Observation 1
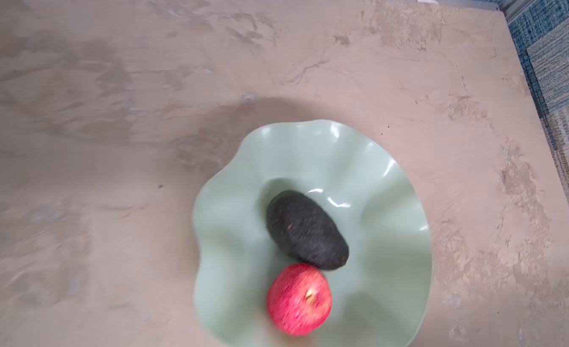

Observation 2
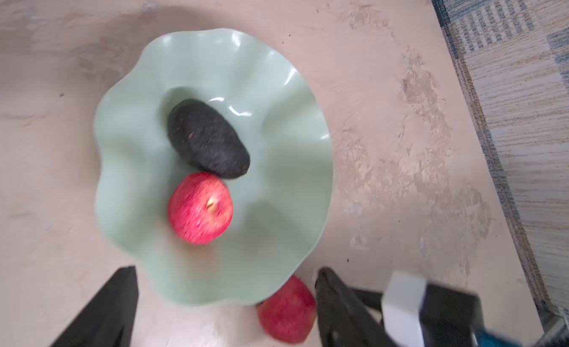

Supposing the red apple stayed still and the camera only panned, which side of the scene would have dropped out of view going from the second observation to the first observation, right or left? right
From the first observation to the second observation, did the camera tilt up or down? down
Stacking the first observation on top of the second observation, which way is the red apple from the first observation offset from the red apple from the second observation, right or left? right
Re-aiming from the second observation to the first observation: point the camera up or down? up
